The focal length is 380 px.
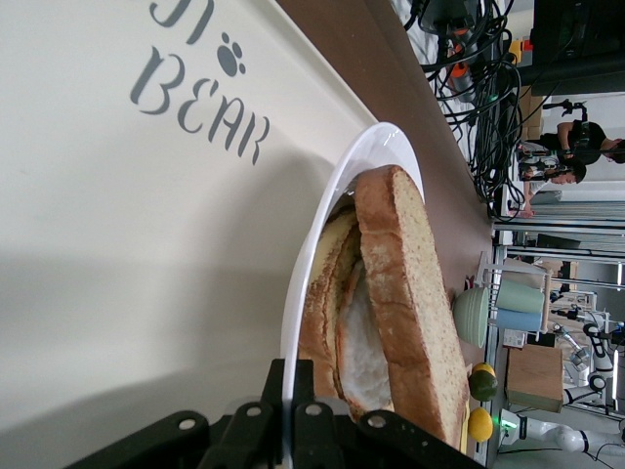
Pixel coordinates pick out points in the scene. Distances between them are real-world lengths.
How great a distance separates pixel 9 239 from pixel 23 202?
0.039 feet

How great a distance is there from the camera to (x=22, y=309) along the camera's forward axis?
0.380 ft

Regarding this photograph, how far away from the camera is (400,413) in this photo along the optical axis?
0.166 metres

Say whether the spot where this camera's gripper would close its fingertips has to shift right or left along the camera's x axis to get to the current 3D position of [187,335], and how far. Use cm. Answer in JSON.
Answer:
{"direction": "left", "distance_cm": 4.8}

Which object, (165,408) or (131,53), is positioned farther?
(165,408)

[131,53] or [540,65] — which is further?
[540,65]

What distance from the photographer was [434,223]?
57.2 cm

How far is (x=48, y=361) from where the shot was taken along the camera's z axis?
0.123 metres

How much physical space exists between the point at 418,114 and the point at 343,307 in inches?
13.97

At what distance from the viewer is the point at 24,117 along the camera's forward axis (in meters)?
0.114

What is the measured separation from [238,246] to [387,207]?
7.8 centimetres

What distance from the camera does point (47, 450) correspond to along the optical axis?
0.405 ft

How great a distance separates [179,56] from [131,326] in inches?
4.48

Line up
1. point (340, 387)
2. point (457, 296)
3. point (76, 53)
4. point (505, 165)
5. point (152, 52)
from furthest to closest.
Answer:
point (505, 165)
point (457, 296)
point (340, 387)
point (152, 52)
point (76, 53)

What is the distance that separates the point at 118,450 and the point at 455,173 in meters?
0.692

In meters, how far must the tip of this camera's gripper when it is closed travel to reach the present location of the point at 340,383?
0.031

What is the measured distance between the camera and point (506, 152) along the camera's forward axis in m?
1.011

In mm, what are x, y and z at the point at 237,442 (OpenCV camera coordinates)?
(-20, 53, 97)

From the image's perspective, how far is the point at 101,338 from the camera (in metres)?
0.137

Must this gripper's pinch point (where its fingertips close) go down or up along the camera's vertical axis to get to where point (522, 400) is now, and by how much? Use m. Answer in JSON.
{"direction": "down", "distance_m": 1.044}

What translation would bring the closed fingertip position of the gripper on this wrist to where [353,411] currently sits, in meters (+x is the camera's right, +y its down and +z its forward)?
(0.029, 0.025, 0.026)

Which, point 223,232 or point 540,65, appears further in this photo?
point 540,65

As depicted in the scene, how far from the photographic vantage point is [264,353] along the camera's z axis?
220 mm

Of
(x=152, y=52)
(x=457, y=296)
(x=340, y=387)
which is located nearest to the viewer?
(x=152, y=52)

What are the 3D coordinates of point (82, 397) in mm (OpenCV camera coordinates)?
(-82, 56, 132)

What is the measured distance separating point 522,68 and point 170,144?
2.938 feet

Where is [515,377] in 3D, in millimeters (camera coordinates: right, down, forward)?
(1372, 954, 2581)
